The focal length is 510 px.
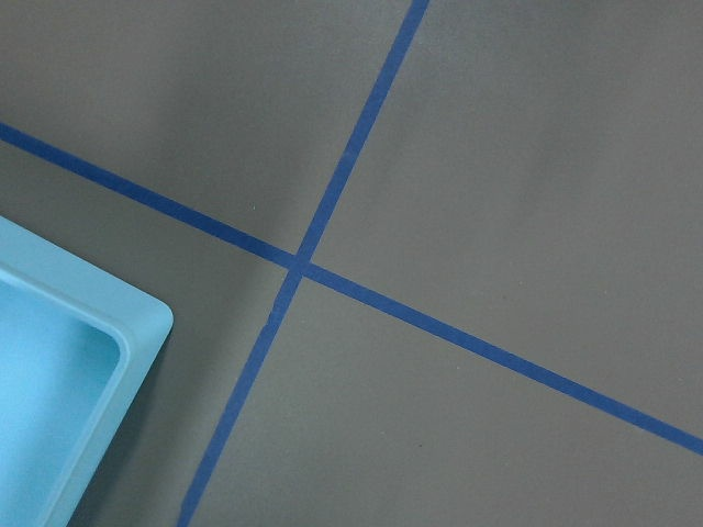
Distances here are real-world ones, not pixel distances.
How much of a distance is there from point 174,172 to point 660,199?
0.328 metres

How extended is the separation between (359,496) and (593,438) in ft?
0.551

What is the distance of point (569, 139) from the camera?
1.118 ft

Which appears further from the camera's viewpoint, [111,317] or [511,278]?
[511,278]

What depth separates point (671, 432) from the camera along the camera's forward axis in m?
0.356

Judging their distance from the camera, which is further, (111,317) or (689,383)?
(689,383)

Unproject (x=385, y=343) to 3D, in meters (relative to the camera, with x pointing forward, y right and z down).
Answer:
(0.344, 0.023, 0.055)

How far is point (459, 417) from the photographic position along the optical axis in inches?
13.72

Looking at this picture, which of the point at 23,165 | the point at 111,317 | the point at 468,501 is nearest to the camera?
the point at 111,317

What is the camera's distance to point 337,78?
1.092ft

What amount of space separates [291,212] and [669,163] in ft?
0.849

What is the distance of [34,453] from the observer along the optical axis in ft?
1.096

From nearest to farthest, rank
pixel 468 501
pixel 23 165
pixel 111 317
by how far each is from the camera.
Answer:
1. pixel 111 317
2. pixel 23 165
3. pixel 468 501

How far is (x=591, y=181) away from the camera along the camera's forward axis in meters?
0.343

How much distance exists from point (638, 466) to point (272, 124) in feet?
1.136

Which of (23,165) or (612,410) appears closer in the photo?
(23,165)

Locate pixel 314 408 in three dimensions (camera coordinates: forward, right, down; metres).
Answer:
(0.344, -0.025, 0.100)

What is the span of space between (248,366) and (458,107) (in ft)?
0.731

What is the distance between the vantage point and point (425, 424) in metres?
0.348

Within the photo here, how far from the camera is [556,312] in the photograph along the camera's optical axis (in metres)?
0.347

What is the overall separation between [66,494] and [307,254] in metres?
0.188

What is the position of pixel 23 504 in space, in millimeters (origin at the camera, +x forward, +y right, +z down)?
(336, -219, 162)

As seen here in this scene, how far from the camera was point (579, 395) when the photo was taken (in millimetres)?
351
